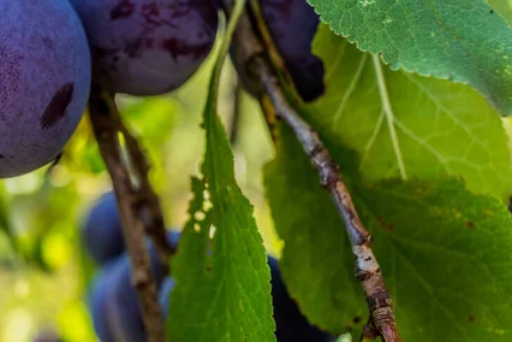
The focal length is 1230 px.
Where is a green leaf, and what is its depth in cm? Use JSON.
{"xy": [220, 251], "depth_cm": 24.5}
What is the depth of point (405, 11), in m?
0.22
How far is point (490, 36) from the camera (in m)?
0.22
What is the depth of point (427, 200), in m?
0.25
